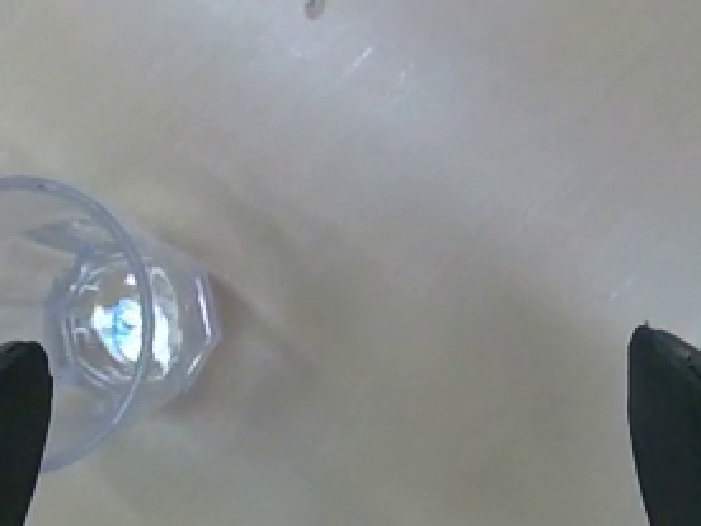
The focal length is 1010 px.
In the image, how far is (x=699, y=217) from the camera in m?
0.256

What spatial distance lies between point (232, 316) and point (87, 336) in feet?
0.141

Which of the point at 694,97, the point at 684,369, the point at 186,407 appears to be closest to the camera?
the point at 684,369

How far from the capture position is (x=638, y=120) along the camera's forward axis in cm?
26.0

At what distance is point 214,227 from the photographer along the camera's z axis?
0.281 m

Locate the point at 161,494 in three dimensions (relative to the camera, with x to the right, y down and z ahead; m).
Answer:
(-0.052, 0.064, 0.280)

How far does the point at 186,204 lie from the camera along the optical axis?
283 millimetres

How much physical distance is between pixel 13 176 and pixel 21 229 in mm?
16

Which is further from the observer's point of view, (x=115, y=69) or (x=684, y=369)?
(x=115, y=69)

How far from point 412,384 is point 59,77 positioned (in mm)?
135

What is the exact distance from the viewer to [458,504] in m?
0.264

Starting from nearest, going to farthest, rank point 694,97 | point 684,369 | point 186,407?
point 684,369
point 694,97
point 186,407

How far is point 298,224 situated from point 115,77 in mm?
69

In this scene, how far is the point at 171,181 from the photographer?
28.4 cm

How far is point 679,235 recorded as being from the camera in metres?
0.256

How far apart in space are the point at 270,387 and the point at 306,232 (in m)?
0.043

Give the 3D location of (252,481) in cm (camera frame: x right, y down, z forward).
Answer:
(-2.6, 5.9, 27.5)

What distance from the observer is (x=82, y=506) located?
0.932ft

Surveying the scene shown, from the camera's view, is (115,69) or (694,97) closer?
(694,97)

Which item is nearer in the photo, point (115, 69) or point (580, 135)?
point (580, 135)

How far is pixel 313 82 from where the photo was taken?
0.277 metres

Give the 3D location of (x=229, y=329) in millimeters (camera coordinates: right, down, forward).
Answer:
(-33, 18, 278)

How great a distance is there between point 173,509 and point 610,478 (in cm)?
11.8
